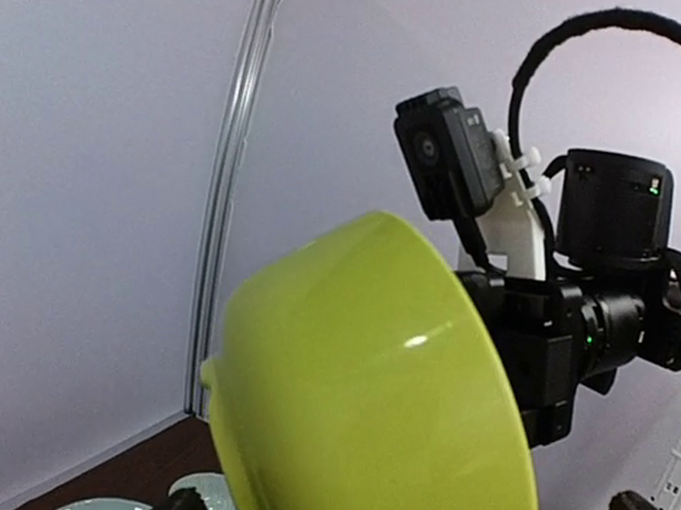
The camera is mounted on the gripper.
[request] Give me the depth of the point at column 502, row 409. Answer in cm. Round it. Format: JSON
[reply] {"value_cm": 7}
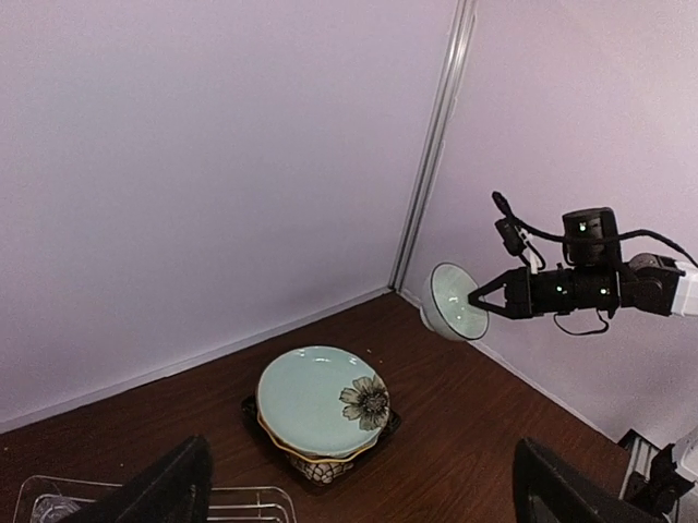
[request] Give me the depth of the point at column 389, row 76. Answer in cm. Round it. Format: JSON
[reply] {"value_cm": 64}
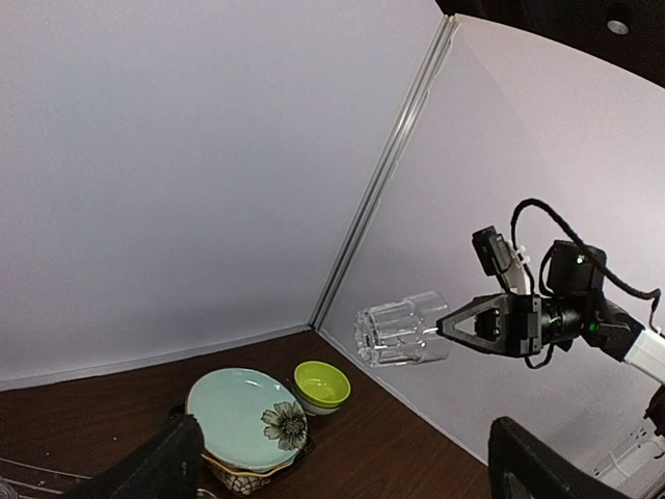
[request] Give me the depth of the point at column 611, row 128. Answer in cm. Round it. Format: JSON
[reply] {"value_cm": 56}
